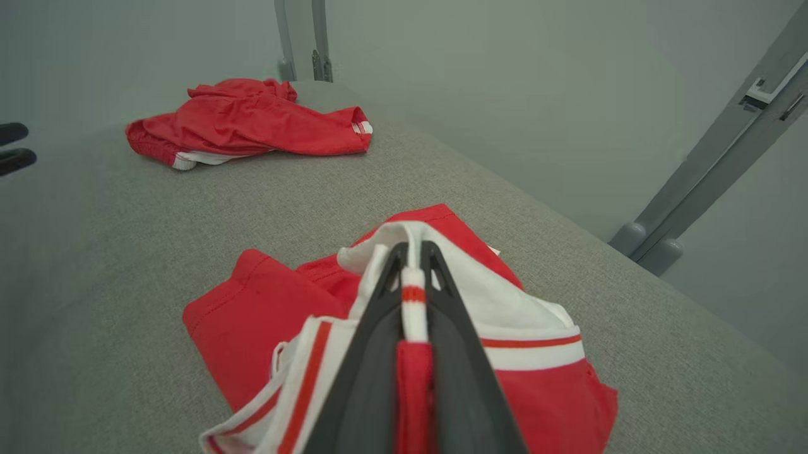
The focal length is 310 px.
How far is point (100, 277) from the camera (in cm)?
24.0
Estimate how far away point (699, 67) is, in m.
0.377
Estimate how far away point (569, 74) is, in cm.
48.9
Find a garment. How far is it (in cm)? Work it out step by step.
Pixel: (240, 120)
Edges: (126, 132), (360, 109)
Size in the image = √((360 - 126)² + (132 - 109)²) = 235 px
Physical size ≈ 26.3 cm
Distance = focal length × physical size / size in the image = 310 × 26.3 / 235 = 34.7 cm
